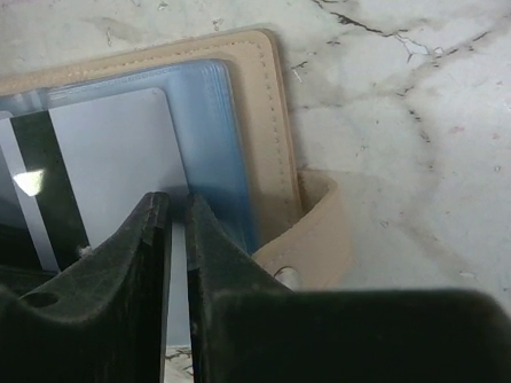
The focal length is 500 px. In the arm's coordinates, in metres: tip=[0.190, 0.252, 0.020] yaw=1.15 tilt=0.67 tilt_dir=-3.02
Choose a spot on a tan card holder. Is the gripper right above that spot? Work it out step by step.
Tan card holder: at (305, 235)
Spot straight below the gripper: (189, 193)
Error right in the picture ≈ 0.039 m
Error up in the picture ≈ 0.000 m
Picture right, in the arm's axes = (cos(yaw), sin(yaw)) = (cos(1.15), sin(1.15)) = (0.408, 0.913)
Picture up, in the arm's axes = (-sin(yaw), cos(yaw)) = (-0.913, 0.408)
Move = error right × picture right + error up × picture up = 0.039 × (0.408, 0.913) + 0.000 × (-0.913, 0.408) = (0.016, 0.036) m
Goal = tip + move = (0.190, 0.252) + (0.016, 0.036) = (0.206, 0.288) m
Length of the move = √(0.016² + 0.036²) = 0.039 m
Lined up (within 0.02 m)? 0.039 ≥ 0.02, so no
